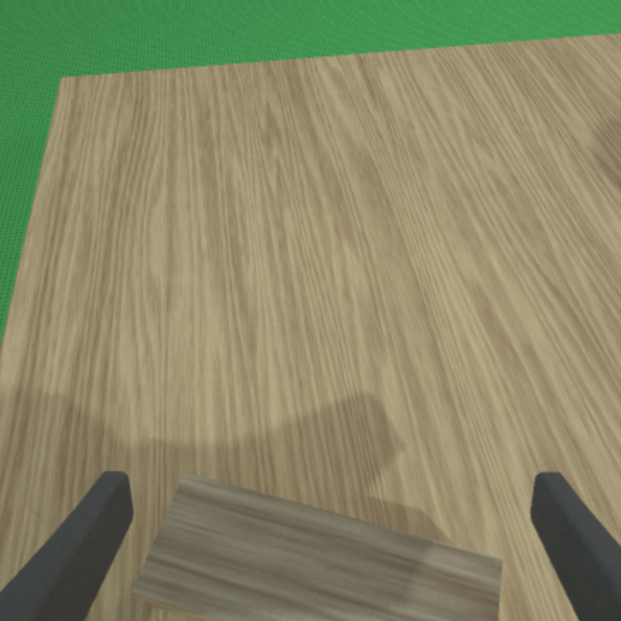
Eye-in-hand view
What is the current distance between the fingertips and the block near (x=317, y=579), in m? The fingertips are 0.027 m from the block near (x=317, y=579).
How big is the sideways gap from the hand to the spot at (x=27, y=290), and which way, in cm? 13.2 cm left, roughly.
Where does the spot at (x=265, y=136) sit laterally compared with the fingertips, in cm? That's 3.7 cm left.
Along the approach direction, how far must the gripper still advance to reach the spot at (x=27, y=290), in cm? Looks like 11.1 cm.
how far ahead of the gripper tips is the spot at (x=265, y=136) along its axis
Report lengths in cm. Still 20.6 cm.
